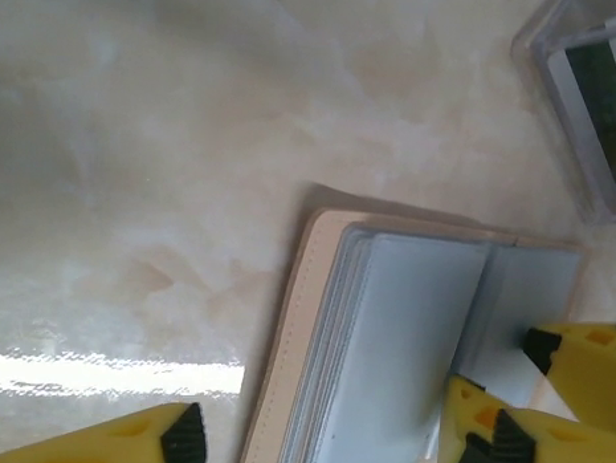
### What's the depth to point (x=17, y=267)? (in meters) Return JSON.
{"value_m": 0.122}

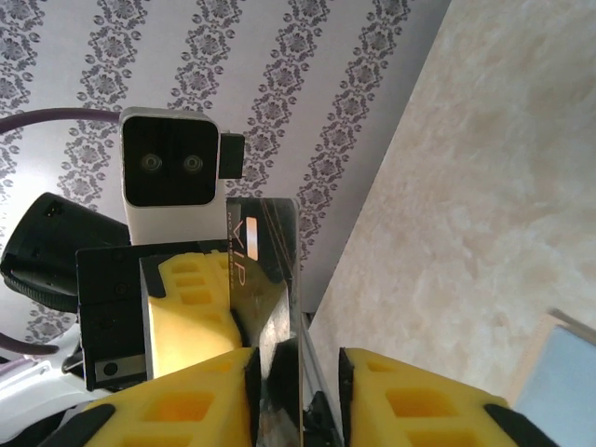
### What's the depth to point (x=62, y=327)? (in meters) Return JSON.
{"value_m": 0.718}

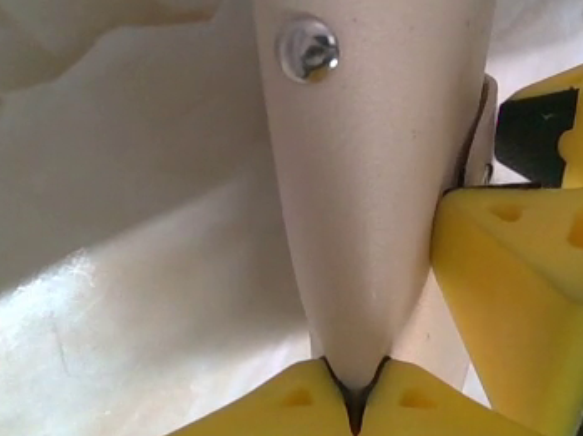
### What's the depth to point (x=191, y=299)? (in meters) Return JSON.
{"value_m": 0.126}

